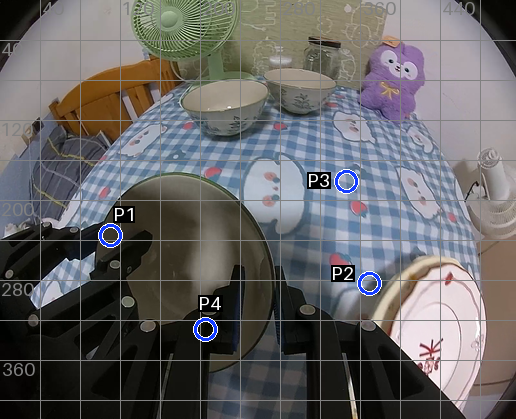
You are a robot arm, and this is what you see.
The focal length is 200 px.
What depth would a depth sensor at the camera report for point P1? 0.114 m.
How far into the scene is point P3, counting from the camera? 0.234 m.
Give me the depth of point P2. 0.167 m.
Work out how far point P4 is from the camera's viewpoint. 0.067 m.
